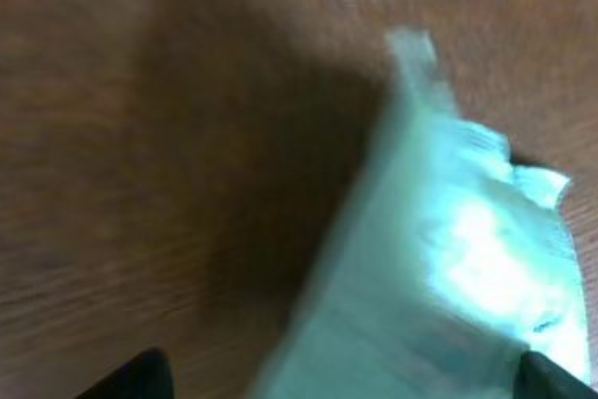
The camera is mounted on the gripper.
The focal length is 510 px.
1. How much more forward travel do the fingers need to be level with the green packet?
1.2 centimeters
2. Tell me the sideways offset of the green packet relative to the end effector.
2.1 centimeters right
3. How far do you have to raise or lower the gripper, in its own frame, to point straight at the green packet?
1.1 centimeters up
